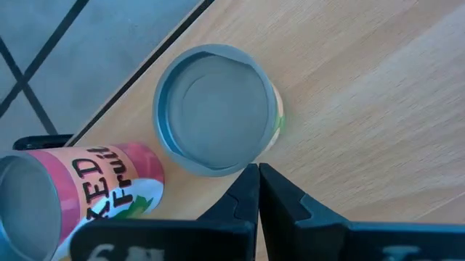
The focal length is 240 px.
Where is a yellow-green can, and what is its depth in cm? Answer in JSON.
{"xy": [214, 109], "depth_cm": 12.2}
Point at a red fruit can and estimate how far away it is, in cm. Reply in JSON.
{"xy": [98, 180], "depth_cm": 13.6}
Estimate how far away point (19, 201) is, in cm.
12.8
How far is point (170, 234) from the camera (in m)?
0.04
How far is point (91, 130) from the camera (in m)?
0.21
